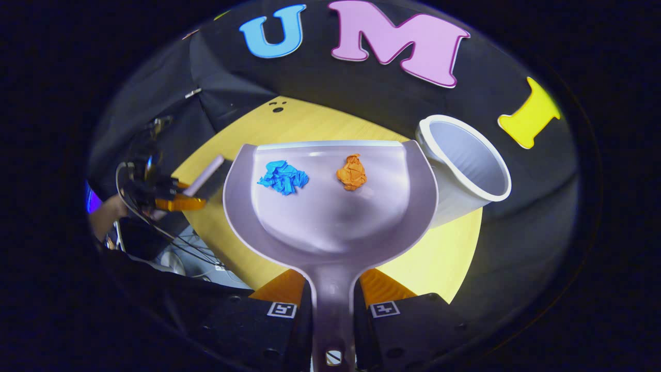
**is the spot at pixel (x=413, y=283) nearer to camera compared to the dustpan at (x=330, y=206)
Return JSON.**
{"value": false}

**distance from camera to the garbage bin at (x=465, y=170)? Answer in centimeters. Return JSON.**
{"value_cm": 32.6}

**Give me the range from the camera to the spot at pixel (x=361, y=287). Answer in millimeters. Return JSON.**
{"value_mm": 94}

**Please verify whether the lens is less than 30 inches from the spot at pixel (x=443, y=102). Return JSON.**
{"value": true}

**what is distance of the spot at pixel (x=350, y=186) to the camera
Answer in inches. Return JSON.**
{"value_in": 7.2}

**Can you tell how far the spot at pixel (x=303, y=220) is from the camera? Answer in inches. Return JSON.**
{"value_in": 6.7}

